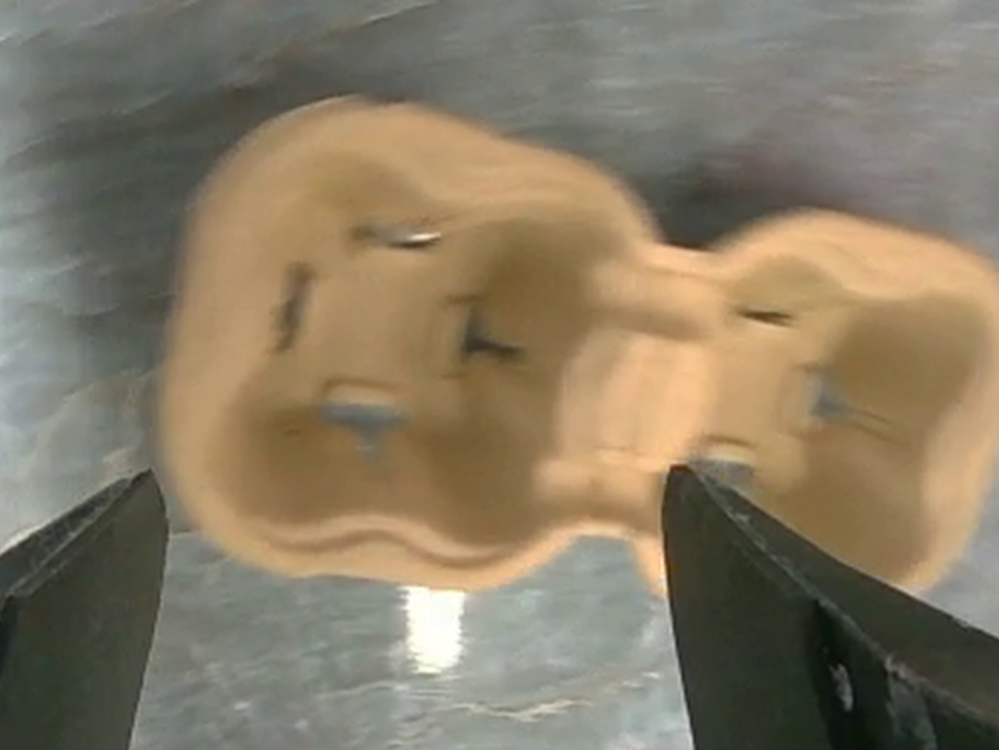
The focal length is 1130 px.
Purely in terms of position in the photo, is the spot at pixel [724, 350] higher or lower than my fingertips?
The spot at pixel [724, 350] is higher in the photo.
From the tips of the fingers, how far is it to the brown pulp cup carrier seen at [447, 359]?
I'd put it at 138 mm.
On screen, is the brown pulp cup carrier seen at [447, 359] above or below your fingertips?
The brown pulp cup carrier seen at [447, 359] appears above the fingertips in the picture.
